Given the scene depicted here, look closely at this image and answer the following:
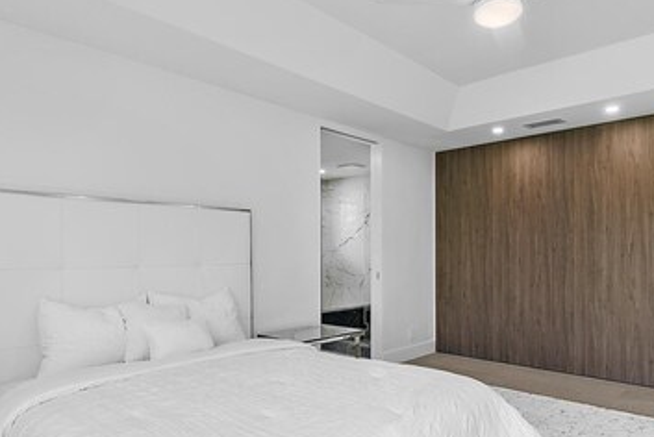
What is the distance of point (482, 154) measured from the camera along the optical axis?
5.46 meters

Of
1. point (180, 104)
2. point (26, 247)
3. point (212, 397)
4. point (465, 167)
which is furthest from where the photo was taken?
point (465, 167)

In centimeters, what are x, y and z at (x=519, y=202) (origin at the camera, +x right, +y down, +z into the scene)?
(210, -15, 511)

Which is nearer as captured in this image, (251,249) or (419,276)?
(251,249)

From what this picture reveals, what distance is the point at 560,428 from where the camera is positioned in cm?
314

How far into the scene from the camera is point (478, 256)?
5406mm

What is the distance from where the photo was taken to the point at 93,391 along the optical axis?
2.11 m

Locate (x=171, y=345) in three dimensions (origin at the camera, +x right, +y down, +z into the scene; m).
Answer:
(-0.87, 0.73, 2.72)

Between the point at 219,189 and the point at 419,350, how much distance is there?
3175 mm

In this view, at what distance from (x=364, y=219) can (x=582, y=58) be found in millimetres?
3461

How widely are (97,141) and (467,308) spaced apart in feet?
13.7

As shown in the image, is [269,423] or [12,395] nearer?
[269,423]

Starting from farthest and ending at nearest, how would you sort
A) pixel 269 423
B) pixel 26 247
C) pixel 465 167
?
pixel 465 167 → pixel 26 247 → pixel 269 423

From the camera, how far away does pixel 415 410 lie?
1777 mm

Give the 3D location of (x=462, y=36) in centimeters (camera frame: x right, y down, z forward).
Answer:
(103, -136, 368)

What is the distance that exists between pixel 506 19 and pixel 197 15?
5.54 feet

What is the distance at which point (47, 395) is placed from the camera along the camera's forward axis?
2.05 metres

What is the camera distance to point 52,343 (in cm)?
255

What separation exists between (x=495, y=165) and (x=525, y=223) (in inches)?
29.1

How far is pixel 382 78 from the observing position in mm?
3985

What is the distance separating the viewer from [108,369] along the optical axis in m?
2.40

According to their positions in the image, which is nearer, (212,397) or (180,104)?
(212,397)

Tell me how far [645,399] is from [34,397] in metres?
4.38
